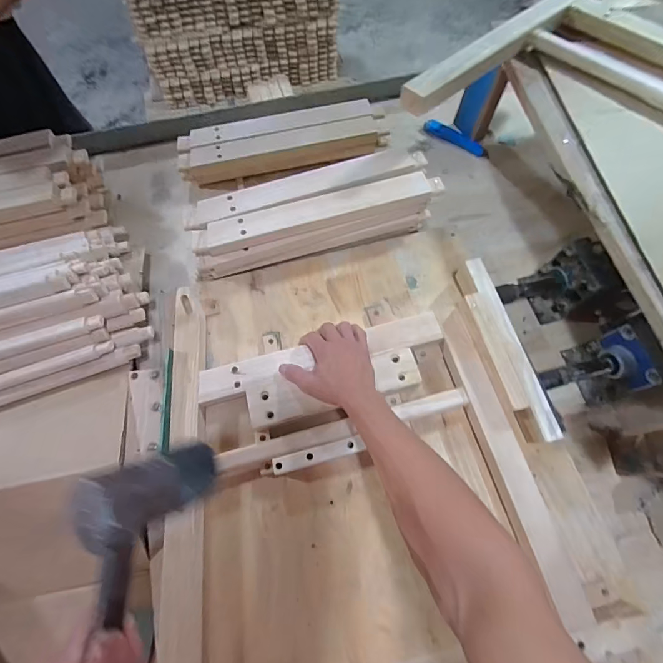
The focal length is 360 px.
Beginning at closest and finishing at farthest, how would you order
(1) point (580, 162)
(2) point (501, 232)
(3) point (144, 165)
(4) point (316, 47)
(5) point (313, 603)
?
(5) point (313, 603)
(1) point (580, 162)
(2) point (501, 232)
(3) point (144, 165)
(4) point (316, 47)

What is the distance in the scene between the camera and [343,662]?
1.466 feet

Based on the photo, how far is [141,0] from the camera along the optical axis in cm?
145.4

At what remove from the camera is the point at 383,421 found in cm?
42.4

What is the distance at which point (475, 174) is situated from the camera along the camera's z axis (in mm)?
765

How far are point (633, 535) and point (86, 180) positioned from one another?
1.104 m

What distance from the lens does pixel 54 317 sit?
499 mm

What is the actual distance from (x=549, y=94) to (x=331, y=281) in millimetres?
455

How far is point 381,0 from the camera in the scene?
2.088 metres

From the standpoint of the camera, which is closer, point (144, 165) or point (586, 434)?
point (586, 434)

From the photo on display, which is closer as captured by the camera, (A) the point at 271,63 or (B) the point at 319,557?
(B) the point at 319,557

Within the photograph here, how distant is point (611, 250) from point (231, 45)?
1862 mm

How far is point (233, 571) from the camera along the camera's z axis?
480mm

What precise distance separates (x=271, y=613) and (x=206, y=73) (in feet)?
6.898

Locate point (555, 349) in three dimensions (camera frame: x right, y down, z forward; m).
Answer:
(0.392, 0.031, 0.634)

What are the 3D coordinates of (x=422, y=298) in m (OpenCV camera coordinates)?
(0.159, -0.058, 0.630)

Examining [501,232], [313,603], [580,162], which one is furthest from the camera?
[501,232]

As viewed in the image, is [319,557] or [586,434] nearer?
[319,557]

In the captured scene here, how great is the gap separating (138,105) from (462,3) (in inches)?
76.00

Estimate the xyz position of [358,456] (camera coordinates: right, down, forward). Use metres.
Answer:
(0.039, 0.183, 0.530)

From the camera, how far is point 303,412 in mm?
521

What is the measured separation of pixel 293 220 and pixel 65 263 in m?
0.349

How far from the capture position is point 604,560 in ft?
1.576
